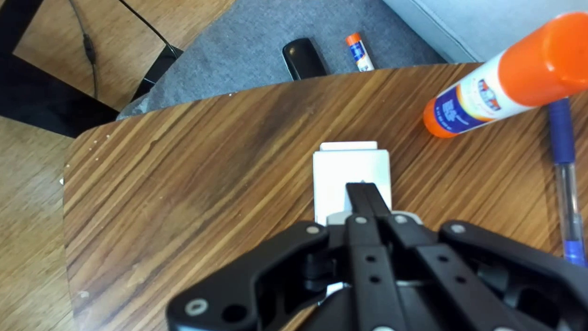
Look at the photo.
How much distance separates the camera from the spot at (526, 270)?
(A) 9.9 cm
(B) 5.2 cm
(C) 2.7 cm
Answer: (A) 9.9 cm
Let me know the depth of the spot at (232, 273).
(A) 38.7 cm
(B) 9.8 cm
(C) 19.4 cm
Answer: (B) 9.8 cm
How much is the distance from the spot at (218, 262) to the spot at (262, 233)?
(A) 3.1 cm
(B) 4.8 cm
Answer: (A) 3.1 cm
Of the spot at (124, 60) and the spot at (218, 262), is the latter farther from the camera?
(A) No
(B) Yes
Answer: (A) No
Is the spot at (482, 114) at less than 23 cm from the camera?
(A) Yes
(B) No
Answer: (A) Yes
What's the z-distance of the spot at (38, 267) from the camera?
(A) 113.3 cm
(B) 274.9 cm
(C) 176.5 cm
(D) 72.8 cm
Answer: (A) 113.3 cm
